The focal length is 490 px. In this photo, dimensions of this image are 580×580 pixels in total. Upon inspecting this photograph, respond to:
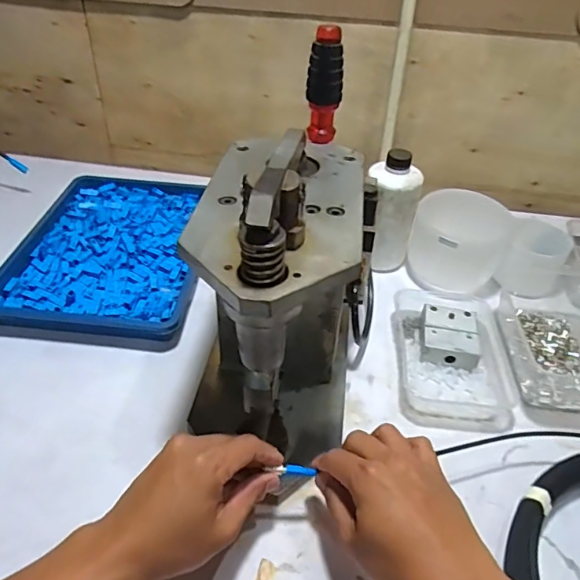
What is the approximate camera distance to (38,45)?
34.57 inches

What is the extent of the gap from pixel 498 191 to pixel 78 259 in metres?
0.74

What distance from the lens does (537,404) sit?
0.53 meters

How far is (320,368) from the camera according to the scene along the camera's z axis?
50.9 cm

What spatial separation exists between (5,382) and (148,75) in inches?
23.64

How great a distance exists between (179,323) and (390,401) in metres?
0.25

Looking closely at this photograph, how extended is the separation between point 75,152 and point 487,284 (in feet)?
2.74

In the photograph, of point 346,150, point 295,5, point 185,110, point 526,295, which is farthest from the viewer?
point 185,110

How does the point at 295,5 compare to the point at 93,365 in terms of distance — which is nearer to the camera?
the point at 93,365

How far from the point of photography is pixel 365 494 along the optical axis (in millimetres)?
338

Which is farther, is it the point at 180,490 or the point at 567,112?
the point at 567,112

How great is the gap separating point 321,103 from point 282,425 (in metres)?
0.32

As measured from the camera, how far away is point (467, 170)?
91.0 centimetres

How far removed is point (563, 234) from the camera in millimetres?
640

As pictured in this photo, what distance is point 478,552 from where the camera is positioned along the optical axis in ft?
1.05

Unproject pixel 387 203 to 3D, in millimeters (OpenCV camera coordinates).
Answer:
(123, -109, 619)

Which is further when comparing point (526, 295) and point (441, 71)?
point (441, 71)

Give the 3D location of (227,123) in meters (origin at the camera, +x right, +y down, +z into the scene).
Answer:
(-0.115, -0.307, 0.913)

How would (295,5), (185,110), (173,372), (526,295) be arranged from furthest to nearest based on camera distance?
1. (185,110)
2. (295,5)
3. (526,295)
4. (173,372)

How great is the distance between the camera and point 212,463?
0.34 m

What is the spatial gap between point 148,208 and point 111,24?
14.07 inches

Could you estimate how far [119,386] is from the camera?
1.748ft

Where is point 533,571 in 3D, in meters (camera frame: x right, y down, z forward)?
(0.187, 0.216, 0.379)
